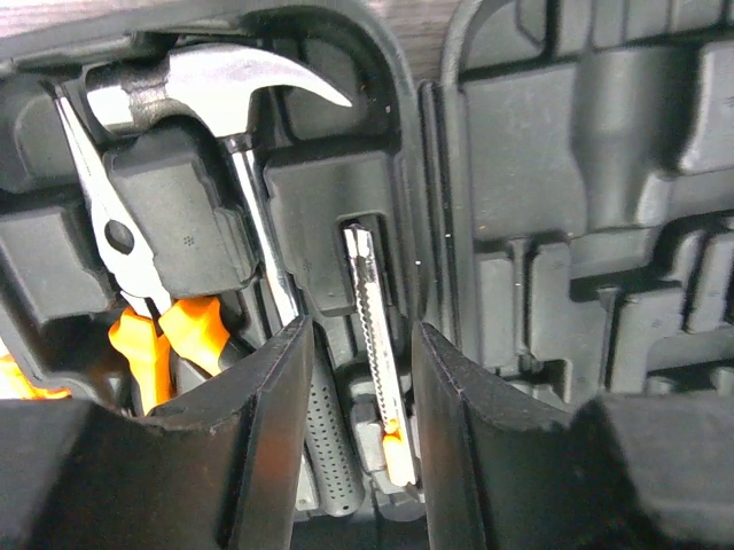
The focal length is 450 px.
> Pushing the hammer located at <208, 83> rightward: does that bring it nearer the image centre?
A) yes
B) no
A
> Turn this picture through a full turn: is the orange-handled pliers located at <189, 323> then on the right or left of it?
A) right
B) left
B
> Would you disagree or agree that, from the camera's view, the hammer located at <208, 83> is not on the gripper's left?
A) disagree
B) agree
A
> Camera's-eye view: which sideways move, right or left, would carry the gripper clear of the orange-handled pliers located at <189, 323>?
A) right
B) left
A
